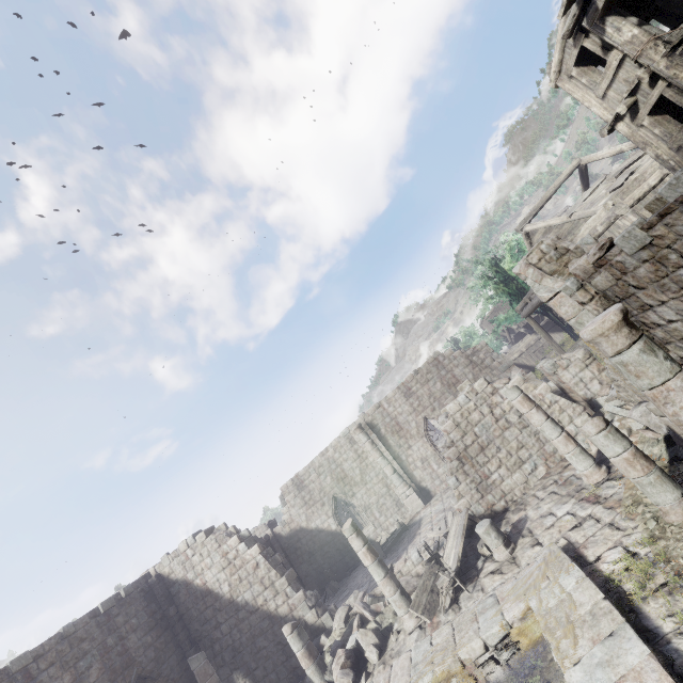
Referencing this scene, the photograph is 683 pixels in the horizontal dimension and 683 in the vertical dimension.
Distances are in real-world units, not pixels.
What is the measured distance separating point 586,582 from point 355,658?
7736 millimetres

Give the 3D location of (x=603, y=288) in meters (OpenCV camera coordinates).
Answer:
(5.86, -1.18, 7.64)

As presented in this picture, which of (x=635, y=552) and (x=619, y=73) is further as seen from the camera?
(x=619, y=73)

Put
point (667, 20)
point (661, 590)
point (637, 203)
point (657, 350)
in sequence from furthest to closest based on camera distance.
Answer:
point (637, 203)
point (667, 20)
point (661, 590)
point (657, 350)

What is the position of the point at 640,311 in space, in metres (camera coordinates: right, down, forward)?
(6.36, -0.65, 7.25)

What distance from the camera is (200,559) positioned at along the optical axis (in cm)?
1507

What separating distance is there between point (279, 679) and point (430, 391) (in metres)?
16.4

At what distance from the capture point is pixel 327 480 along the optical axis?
935 inches

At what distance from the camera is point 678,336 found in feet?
22.7

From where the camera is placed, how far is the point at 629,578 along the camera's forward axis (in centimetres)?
609

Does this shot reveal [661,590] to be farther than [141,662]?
No

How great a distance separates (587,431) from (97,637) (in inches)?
677

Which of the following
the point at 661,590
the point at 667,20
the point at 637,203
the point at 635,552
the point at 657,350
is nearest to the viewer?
the point at 657,350

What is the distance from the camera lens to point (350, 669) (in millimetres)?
9992

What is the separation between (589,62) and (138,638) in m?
26.8

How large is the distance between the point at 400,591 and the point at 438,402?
13867 mm

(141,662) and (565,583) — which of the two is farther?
(141,662)

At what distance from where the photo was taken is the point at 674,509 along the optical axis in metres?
6.42

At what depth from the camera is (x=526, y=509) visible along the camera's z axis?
11.4 m

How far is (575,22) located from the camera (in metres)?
10.0

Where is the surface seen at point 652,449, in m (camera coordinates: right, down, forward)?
(8.03, 2.80, 8.81)

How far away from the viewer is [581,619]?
571cm

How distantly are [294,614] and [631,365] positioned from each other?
1532 centimetres
